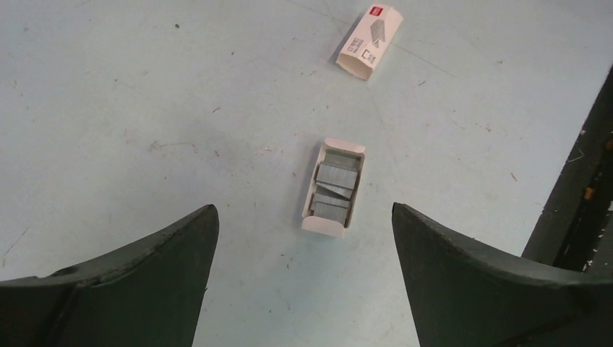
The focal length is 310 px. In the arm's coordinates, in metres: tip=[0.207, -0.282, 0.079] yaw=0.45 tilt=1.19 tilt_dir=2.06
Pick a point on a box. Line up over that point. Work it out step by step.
Box: at (364, 47)
Spot straight below the gripper: (313, 229)
Gap right in the picture ~ 0.040 m
Gap up in the picture ~ 0.131 m
Picture right, in the arm's axes = (cos(yaw), sin(yaw)) = (cos(0.45), sin(0.45)) = (0.900, 0.435)
Picture up, in the arm's axes = (-sin(yaw), cos(yaw)) = (-0.435, 0.900)
Move = gap right * picture right + gap up * picture up = 0.040 * (0.900, 0.435) + 0.131 * (-0.435, 0.900) = (-0.021, 0.135) m
New position = tip + move = (0.207, -0.282) + (-0.021, 0.135) = (0.186, -0.147) m
Distance to move = sqrt((-0.021)**2 + 0.135**2) = 0.137 m
Lined up to begin with (within 0.02 m)? 0.137 >= 0.02, so no
